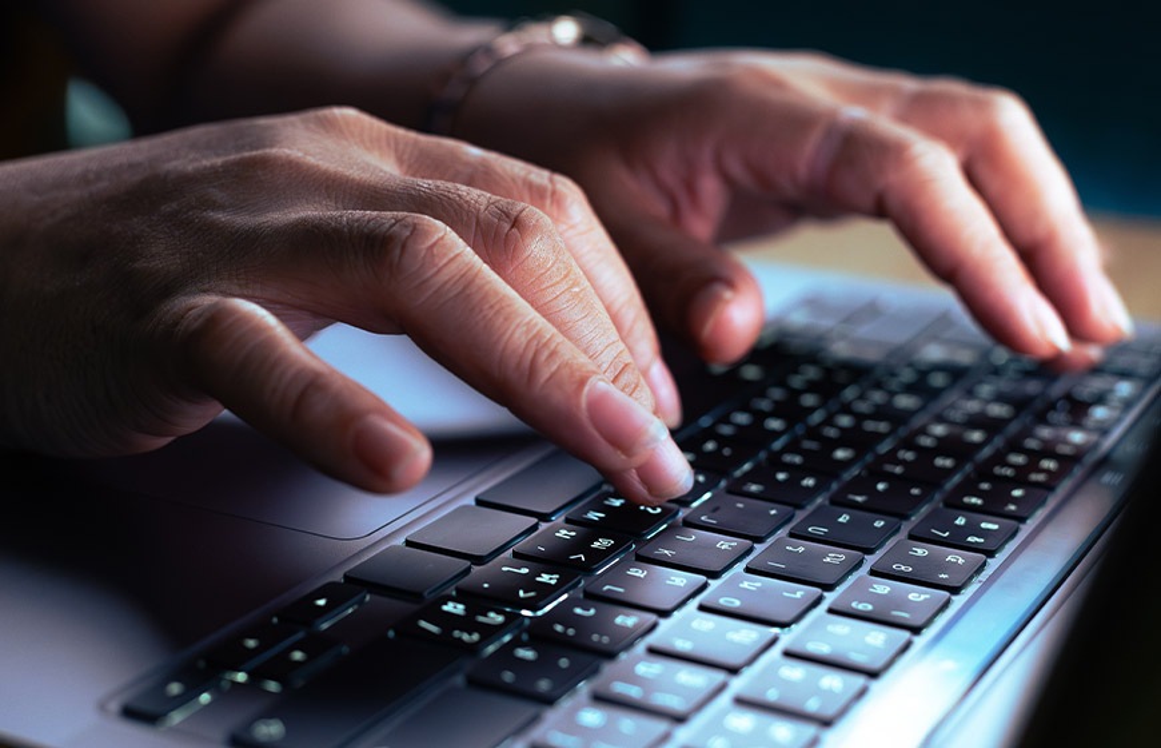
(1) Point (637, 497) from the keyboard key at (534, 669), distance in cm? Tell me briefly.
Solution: Approximately 5.6 cm.
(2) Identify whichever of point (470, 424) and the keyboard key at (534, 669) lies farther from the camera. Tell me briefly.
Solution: I'd go with point (470, 424).
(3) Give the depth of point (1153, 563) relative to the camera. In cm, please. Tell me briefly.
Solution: The camera is 20.3 cm from point (1153, 563).
